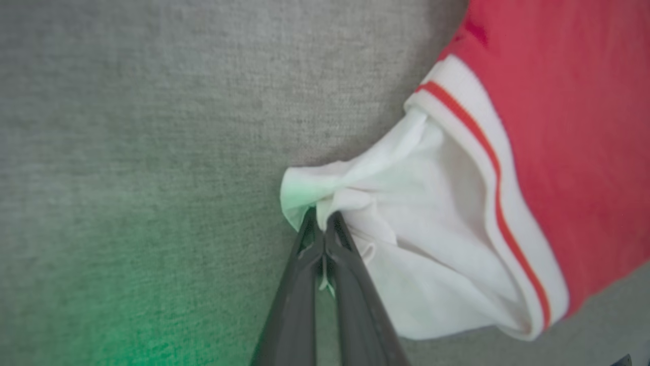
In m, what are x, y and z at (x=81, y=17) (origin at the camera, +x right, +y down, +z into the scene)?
(-0.059, -0.039, 0.058)

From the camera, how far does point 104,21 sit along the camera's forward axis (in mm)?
59

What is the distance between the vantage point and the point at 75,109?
0.060 metres

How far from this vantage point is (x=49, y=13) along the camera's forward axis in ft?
0.180

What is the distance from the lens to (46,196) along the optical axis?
0.188ft

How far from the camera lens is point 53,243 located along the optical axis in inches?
2.34

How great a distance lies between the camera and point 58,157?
59 millimetres

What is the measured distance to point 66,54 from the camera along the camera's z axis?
0.188ft

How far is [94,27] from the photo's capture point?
59 millimetres

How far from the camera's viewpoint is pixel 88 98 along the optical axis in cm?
6.0
